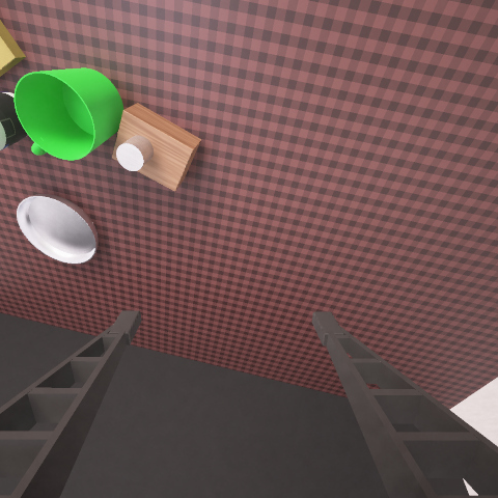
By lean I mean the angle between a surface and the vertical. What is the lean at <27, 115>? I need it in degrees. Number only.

2

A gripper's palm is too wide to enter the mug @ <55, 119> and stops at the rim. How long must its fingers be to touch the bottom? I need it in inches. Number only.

2.6

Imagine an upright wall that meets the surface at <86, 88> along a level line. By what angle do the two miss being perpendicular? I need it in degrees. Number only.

87

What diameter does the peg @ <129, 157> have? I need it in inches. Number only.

1.1

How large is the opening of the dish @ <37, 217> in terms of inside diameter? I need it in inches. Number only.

4.6

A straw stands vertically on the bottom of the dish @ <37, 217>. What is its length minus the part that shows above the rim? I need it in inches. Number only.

0.6

